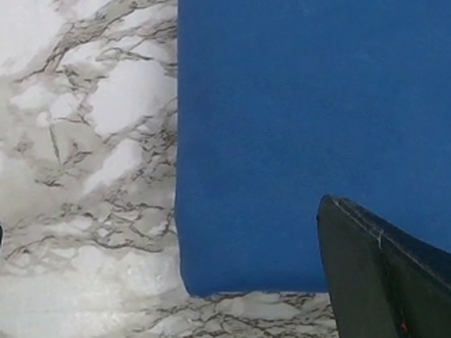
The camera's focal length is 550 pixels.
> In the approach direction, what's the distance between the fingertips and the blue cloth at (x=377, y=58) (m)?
~0.10 m
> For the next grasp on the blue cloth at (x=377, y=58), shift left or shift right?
Right
